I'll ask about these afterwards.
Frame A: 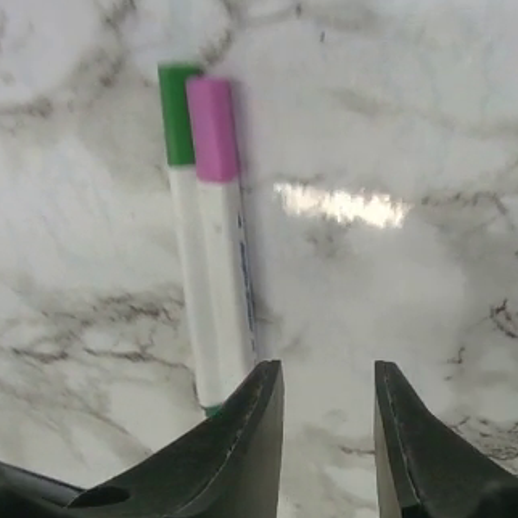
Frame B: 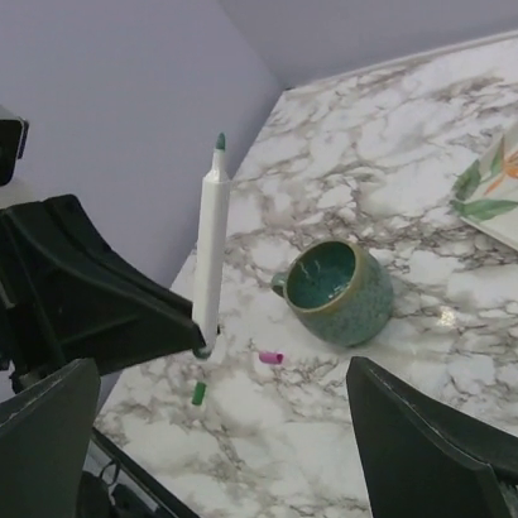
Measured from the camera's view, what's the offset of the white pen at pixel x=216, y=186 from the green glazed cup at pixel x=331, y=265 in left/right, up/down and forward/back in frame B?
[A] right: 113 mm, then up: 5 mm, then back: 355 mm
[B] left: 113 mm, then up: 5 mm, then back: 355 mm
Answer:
B
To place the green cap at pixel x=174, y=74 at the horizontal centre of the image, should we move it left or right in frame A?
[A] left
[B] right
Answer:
B
